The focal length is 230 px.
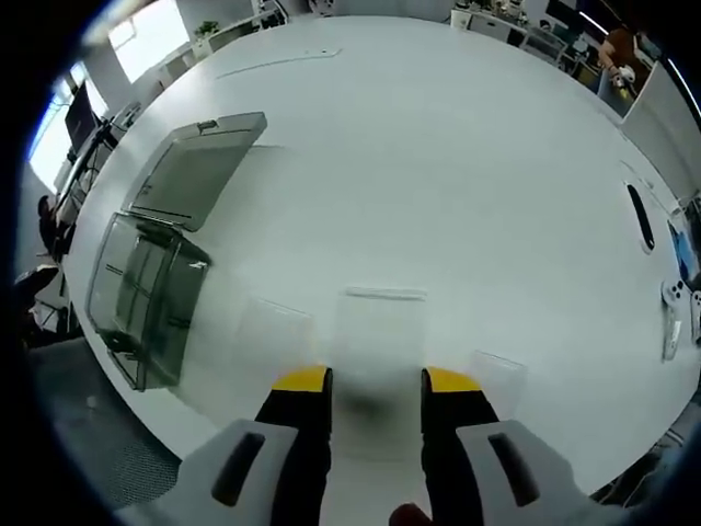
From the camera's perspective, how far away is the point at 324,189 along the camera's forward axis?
167 millimetres

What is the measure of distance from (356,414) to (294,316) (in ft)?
0.236

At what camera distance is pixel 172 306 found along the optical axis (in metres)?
0.112

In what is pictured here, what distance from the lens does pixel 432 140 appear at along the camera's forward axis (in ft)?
0.603

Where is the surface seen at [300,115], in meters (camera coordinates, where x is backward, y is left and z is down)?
(-0.204, 0.074, -0.165)

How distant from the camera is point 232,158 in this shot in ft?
0.512

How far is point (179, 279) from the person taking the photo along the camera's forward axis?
116 mm

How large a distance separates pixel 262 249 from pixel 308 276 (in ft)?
0.139

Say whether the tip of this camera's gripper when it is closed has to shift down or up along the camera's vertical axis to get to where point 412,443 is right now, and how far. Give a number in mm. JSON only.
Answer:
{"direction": "down", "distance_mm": 52}

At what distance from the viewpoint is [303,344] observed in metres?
0.131

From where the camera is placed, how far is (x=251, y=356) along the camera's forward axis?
129mm

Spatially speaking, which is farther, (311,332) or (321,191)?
(321,191)

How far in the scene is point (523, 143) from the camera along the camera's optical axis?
189 millimetres

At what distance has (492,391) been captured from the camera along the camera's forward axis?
11.7cm

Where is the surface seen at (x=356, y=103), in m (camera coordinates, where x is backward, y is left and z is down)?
(-0.207, 0.014, -0.180)

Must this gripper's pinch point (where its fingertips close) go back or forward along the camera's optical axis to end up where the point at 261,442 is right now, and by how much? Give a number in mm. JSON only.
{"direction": "back", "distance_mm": 75}

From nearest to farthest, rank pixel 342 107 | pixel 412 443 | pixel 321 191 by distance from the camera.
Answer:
pixel 412 443 → pixel 321 191 → pixel 342 107

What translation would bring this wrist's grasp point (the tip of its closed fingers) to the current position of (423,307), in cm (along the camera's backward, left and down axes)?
(-0.9, -2.2, -3.1)

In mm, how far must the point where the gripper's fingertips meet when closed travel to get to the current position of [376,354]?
8

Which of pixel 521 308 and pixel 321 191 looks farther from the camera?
pixel 321 191

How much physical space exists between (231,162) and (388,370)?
19.1 centimetres

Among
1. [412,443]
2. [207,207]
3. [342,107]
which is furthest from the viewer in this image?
[342,107]

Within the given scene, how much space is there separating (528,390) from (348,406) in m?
0.122

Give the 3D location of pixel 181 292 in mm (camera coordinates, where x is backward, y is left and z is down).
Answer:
(-120, 130, 17)

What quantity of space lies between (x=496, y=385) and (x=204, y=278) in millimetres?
222

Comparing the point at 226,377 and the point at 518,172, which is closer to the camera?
the point at 226,377

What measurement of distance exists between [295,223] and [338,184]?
0.146 feet
